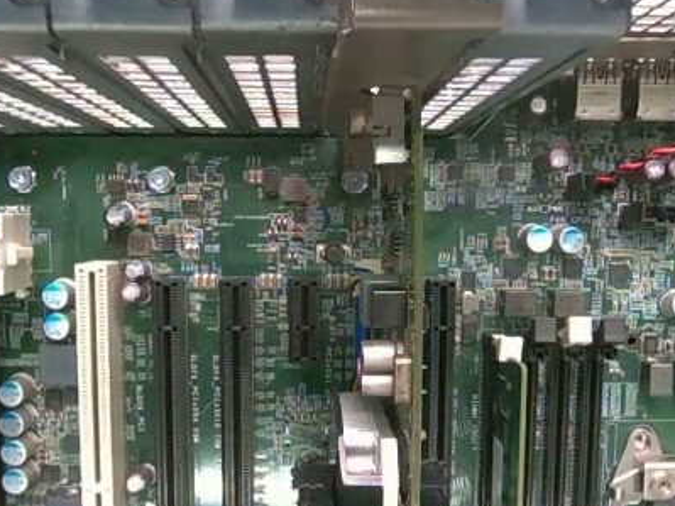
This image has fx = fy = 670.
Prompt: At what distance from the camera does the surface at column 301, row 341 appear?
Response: approximately 200 mm

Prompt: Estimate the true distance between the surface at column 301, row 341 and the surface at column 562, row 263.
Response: approximately 84 mm

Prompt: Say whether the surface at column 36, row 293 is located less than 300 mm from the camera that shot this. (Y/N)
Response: Y

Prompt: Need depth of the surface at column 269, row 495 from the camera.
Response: approximately 206 mm

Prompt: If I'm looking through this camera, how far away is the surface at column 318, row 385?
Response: approximately 206 mm

